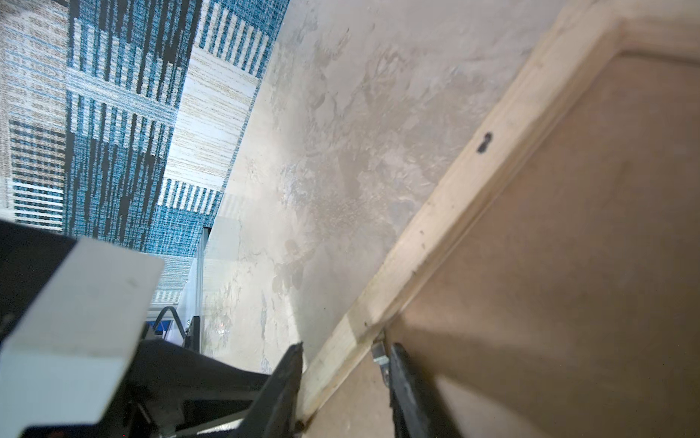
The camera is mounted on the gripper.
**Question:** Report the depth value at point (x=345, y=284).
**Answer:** 15.0 cm

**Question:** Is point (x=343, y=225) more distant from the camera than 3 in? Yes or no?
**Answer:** Yes

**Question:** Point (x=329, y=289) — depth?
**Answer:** 16.2 cm

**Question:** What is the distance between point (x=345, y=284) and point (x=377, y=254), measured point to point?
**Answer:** 3.0 cm

